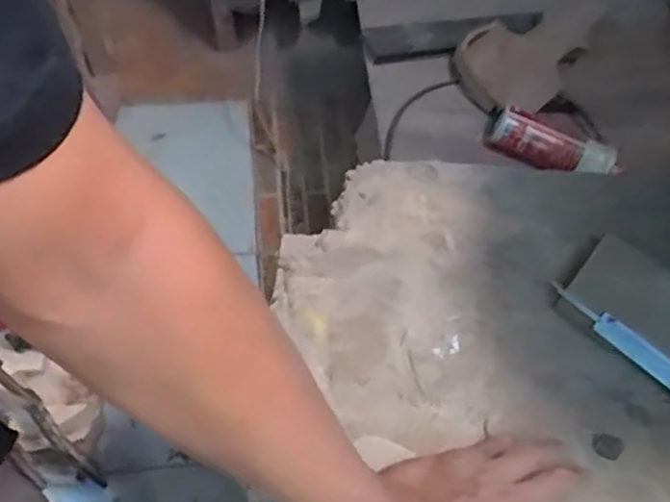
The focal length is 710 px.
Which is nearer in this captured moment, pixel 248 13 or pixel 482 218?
pixel 482 218

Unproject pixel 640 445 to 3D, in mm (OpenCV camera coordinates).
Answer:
(222, 142, 517)

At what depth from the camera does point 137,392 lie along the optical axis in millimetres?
291

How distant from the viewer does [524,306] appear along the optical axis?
1.823 feet

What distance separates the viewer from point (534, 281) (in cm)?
56.7

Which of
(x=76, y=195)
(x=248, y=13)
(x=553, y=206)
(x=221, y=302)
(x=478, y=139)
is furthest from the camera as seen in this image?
(x=248, y=13)

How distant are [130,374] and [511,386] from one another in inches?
13.14

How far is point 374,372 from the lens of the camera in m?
0.54

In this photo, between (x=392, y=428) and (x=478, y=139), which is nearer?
(x=392, y=428)

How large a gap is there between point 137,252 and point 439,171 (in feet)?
1.37

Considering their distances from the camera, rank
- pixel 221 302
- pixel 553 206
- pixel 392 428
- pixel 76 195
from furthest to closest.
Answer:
pixel 553 206 > pixel 392 428 > pixel 221 302 > pixel 76 195

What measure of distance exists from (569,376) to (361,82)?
1.13 m

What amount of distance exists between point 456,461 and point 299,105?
1.23 metres

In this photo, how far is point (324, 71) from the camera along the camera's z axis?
158.3cm

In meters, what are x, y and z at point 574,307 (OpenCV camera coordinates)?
(0.183, 0.043, 0.542)

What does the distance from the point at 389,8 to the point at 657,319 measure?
3.331ft

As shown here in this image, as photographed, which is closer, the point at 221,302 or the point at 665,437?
the point at 221,302

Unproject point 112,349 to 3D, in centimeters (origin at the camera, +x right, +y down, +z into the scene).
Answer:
(-8.5, 3.8, 27.2)

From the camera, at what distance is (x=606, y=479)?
50.4 centimetres

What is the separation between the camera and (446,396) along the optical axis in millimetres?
534

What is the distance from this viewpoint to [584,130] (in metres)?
1.20

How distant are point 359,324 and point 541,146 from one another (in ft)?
2.19

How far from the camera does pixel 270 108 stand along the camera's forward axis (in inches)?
60.25
